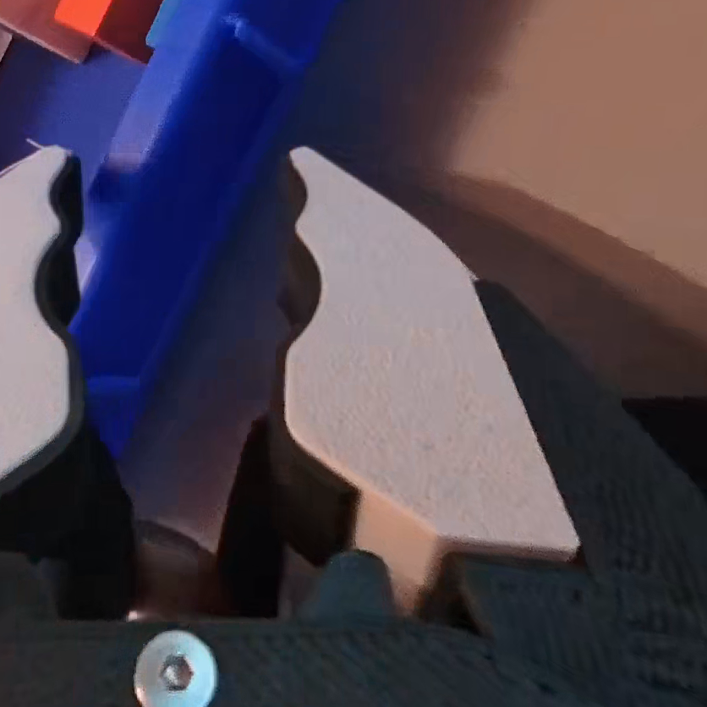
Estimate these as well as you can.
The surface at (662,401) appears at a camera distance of 11.8 centimeters.
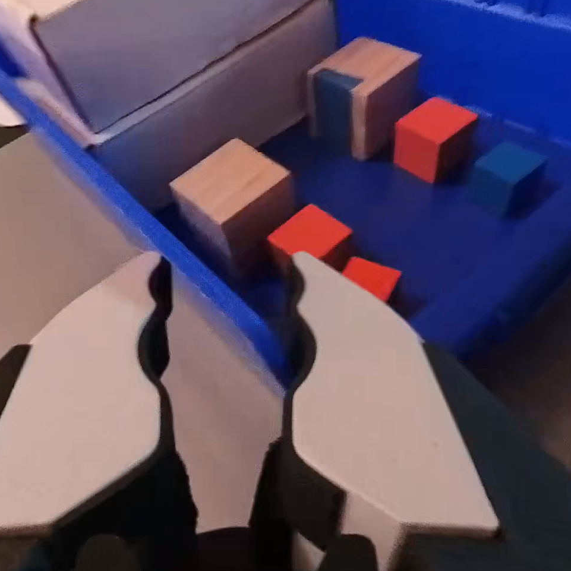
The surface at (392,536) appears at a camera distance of 6.4 centimeters.
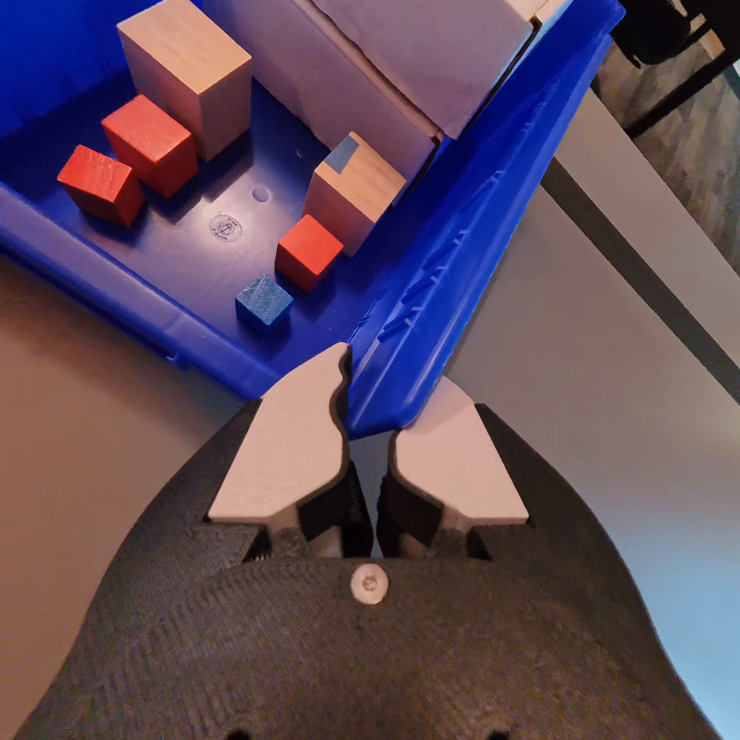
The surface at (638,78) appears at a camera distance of 210.5 centimeters.
